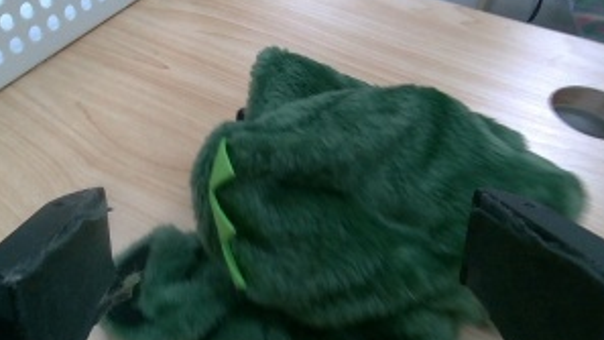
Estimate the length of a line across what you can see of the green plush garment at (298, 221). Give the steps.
Physical size ≈ 11.3 cm
Opposite edges: (201, 153), (456, 331)
Size in the image = sqrt((456 - 201)^2 + (331 - 153)^2) = 311 px
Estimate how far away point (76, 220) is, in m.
0.079
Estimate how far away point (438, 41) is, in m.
0.318
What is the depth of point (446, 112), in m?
0.155
